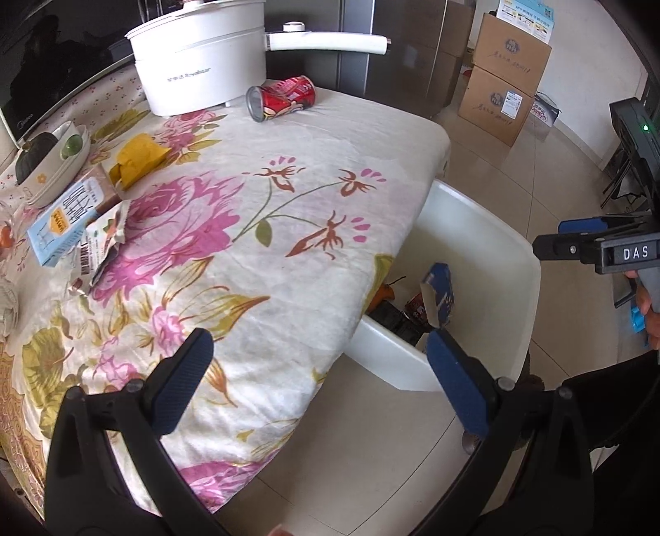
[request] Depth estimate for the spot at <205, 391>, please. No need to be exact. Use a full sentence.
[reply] In this image, the depth of the spot at <205, 391> is roughly 132 millimetres.
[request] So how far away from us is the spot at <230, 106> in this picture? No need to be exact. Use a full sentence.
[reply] From the viewpoint of this photo, the spot at <230, 106> is 322 millimetres away.
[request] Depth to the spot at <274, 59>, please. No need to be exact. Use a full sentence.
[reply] The distance between the lens and the spot at <274, 59> is 486 millimetres.
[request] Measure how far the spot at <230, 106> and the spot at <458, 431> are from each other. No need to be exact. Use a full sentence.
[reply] Going straight from the spot at <230, 106> to the spot at <458, 431> covers 706 millimetres.
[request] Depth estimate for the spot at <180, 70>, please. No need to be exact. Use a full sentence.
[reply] The range from the camera to the spot at <180, 70> is 234 millimetres.
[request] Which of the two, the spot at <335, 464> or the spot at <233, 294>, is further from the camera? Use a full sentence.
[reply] Comparing how far the spot at <335, 464> and the spot at <233, 294> are from the camera, the farther is the spot at <335, 464>.
